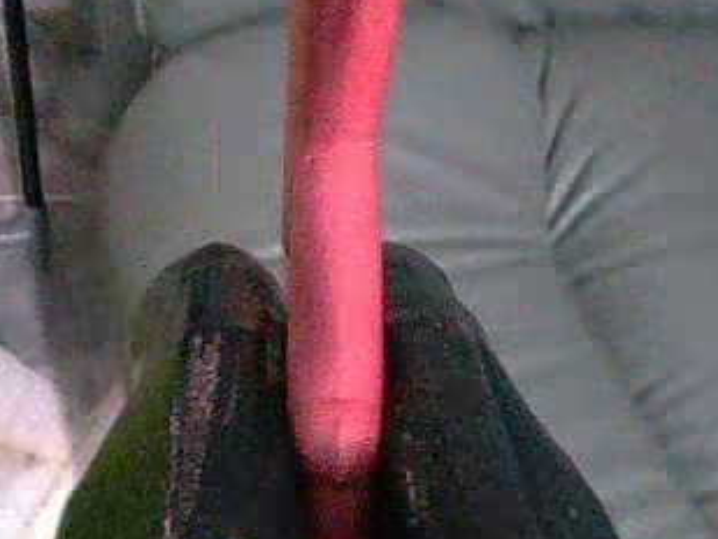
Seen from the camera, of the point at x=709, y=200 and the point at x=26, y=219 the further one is the point at x=26, y=219.
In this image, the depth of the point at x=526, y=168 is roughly 0.491 m.
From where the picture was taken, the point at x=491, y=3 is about 0.516 m away.
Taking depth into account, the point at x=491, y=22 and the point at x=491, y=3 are 0.011 m apart.
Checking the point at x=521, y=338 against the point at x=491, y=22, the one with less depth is the point at x=521, y=338.
